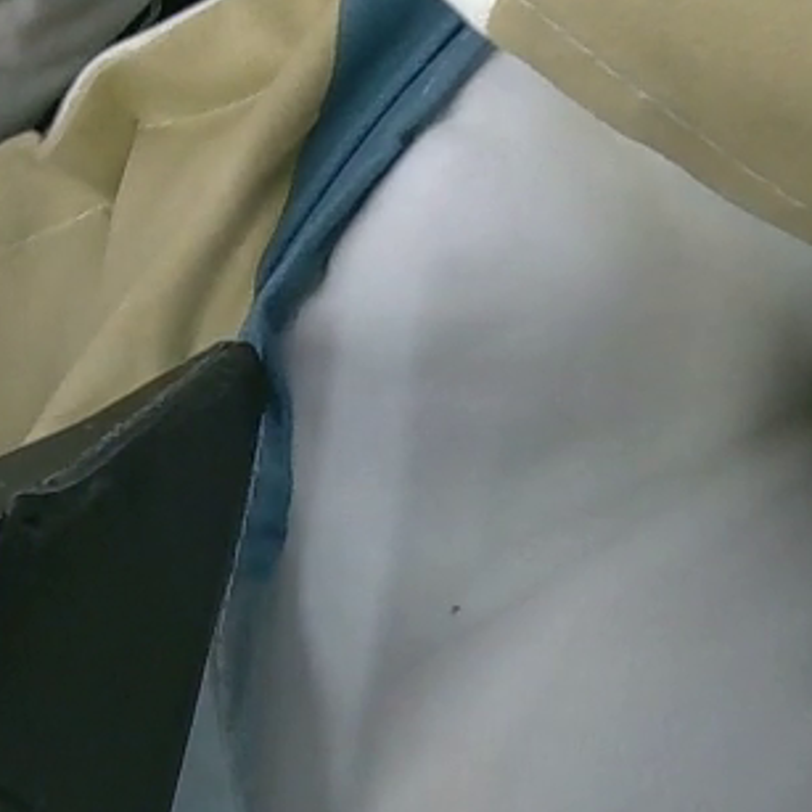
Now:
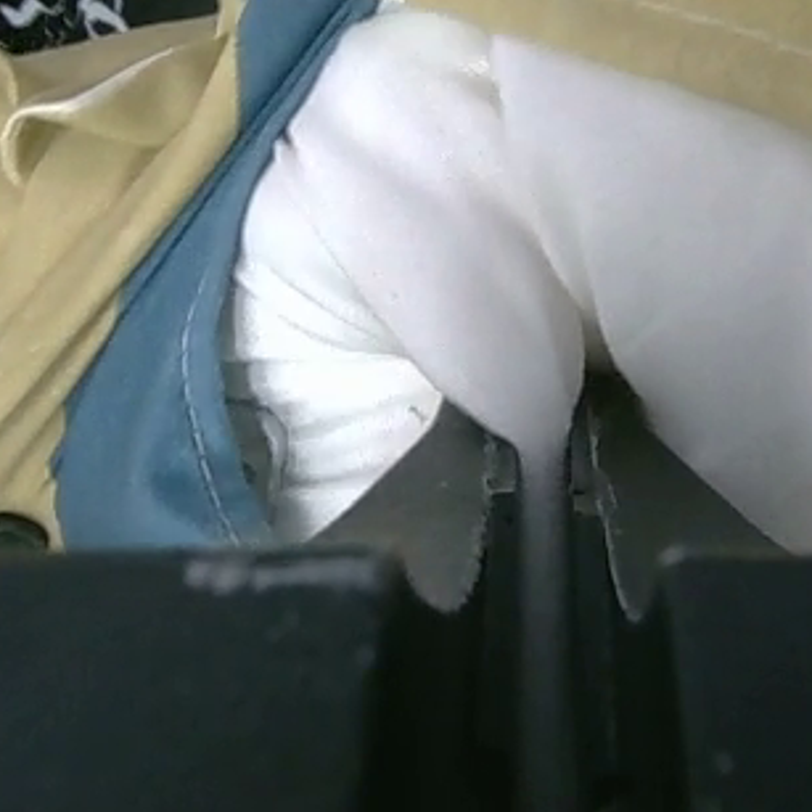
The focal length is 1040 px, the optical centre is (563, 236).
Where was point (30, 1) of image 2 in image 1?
hidden
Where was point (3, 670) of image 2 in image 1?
on the gripper
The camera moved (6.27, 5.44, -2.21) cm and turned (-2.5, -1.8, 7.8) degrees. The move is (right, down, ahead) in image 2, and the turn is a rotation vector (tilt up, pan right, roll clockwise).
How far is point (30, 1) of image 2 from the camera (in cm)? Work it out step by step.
Match in image 1: hidden, so can't triangulate
Depth by eye ≈ 34.0 cm
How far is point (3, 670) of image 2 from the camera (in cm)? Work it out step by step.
Match in image 1: it moves with the camera, so can't triangulate
Depth by eye ≈ 3.2 cm
